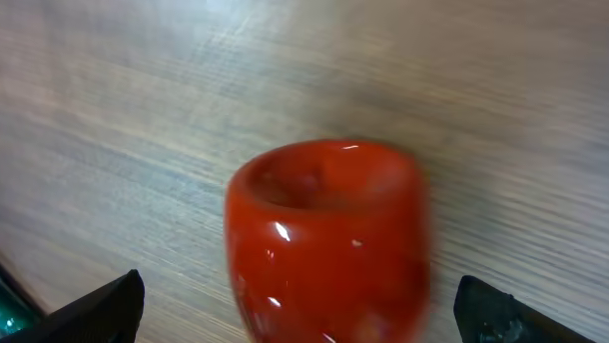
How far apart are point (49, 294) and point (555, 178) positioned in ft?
0.953

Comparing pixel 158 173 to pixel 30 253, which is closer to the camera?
pixel 158 173

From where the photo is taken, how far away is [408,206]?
0.345 feet

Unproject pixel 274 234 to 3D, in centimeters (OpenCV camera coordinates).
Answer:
(-0.9, 1.8, 9.1)

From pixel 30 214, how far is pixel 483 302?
0.783 ft

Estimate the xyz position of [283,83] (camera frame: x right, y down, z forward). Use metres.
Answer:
(-0.008, -0.032, 0.119)

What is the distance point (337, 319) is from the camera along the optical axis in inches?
3.68

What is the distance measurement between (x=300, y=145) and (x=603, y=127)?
0.092m

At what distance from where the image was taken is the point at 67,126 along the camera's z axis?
15.9 centimetres

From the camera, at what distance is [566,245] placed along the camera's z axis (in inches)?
4.34

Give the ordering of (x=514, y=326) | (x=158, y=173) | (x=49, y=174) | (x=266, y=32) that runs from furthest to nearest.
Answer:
(x=49, y=174), (x=158, y=173), (x=266, y=32), (x=514, y=326)

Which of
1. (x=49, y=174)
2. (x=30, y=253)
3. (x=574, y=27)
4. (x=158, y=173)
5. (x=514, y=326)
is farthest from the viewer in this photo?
(x=30, y=253)

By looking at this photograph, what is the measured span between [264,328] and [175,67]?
0.104 meters

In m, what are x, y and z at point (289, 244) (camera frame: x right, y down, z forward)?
(-0.004, 0.020, 0.091)

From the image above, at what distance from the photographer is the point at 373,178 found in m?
0.106

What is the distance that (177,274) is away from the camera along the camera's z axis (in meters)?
0.171

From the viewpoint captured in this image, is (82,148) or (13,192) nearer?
(82,148)

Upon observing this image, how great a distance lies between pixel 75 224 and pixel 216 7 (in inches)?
5.87

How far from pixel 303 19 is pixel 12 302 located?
270 millimetres

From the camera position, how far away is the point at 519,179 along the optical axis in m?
0.107

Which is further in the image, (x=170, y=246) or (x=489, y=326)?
(x=170, y=246)

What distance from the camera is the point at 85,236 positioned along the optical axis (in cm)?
18.3

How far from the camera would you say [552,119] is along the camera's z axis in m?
0.099
